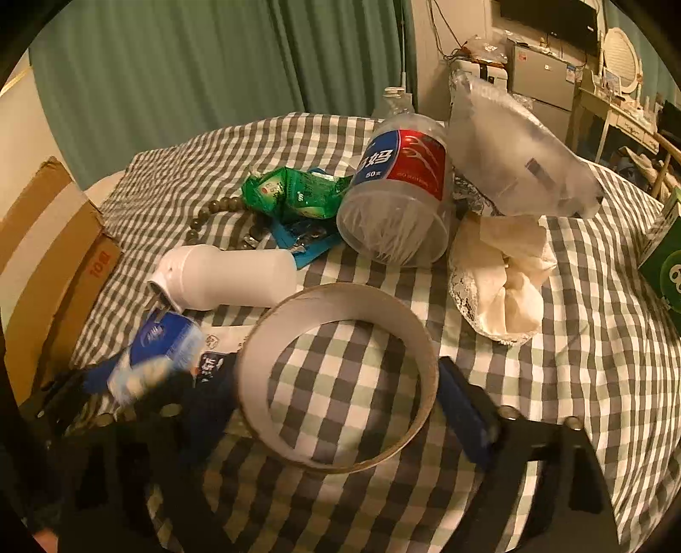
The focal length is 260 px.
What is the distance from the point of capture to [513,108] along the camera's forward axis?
62 millimetres

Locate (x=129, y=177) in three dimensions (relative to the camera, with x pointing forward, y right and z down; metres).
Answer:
(0.335, -0.389, -0.199)

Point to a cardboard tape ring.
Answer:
[341,383]

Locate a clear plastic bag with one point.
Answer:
(511,158)

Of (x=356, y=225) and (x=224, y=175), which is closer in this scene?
(x=356, y=225)

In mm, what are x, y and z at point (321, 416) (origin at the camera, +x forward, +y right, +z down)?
(105, -8, 57)

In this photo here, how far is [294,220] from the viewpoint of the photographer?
168 millimetres

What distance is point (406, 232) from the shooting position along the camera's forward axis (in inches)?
4.76

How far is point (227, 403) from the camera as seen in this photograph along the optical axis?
0.279ft

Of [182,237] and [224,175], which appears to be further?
[224,175]

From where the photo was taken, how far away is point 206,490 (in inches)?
3.42

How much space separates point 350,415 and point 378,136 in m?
0.15

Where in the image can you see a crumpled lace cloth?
[502, 277]

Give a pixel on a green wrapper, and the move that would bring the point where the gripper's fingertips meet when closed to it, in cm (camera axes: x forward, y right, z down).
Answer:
[290, 192], offset (2.1, -3.2, -9.3)

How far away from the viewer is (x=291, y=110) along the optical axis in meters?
1.59

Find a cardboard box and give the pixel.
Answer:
(51,255)

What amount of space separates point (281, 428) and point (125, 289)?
0.670 ft

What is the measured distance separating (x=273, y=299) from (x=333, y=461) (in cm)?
8.2

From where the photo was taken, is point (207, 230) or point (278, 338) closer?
point (278, 338)

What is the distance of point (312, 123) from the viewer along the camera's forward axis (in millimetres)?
240

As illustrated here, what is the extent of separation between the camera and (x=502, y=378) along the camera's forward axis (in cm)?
10.1

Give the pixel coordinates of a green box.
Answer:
[664,264]

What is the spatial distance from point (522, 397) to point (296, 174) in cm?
18.0
